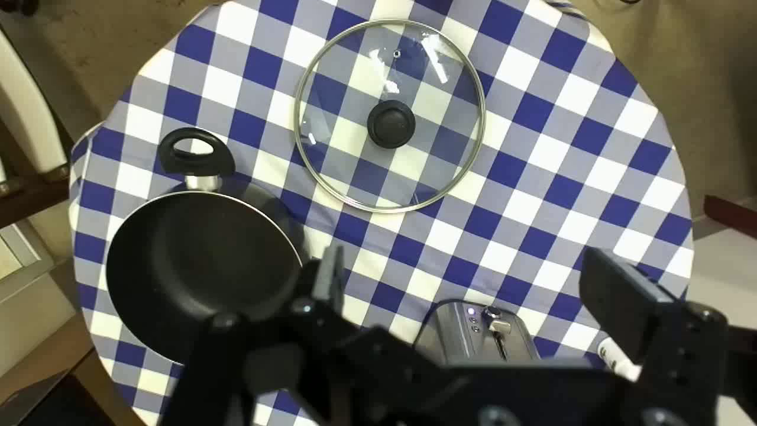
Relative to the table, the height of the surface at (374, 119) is 2 centimeters.
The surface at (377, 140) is 2 centimeters above the table.
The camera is 58 centimeters above the table.
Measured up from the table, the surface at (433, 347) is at 5 centimeters.
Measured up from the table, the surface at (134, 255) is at 5 centimeters.
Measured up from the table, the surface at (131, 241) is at 6 centimeters.
